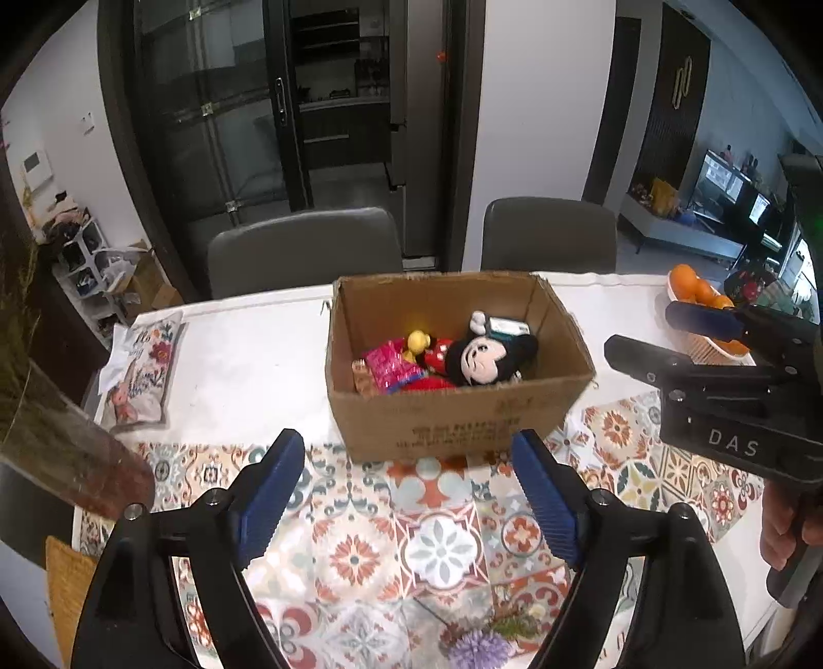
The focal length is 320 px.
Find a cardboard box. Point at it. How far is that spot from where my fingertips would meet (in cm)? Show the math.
Where the fingertips would meet: at (407, 432), depth: about 13.1 cm
Cardboard box: at (373, 310), depth: about 35.7 cm
Ahead = object depth - fingertip depth = 35.7 - 13.1 = 22.6 cm
Right of the fingertips: about -3.9 cm
Down from the fingertips: about -8.0 cm
Total distance = sqrt(ahead^2 + right^2 + down^2) = sqrt(22.6^2 + (-3.9)^2 + (-8.0)^2) = 24.3 cm
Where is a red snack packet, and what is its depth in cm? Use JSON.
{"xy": [387, 363], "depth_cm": 34.8}
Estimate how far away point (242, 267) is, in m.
0.525
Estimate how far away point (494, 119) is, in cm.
98.1
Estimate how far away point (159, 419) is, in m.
0.352
